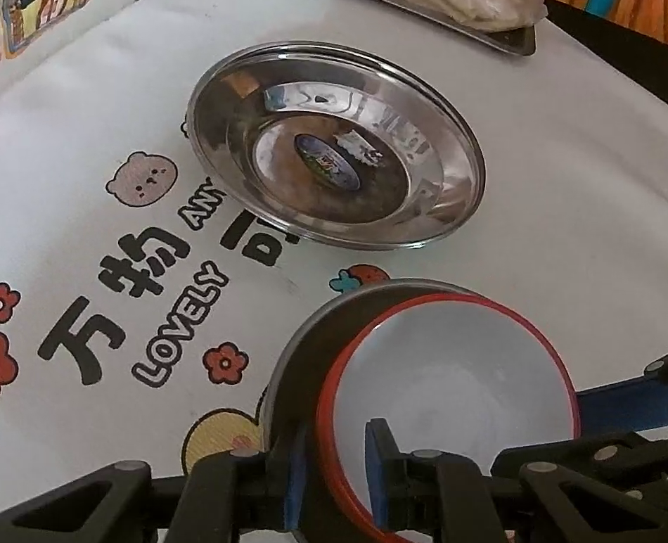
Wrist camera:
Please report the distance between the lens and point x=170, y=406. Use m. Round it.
approximately 0.20 meters
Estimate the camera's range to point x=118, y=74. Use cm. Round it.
approximately 31 centimeters
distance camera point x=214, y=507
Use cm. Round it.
approximately 8 centimeters
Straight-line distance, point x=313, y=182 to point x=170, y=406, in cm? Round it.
approximately 14 centimeters
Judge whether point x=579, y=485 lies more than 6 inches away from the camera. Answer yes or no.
no
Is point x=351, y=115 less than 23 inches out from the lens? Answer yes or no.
yes
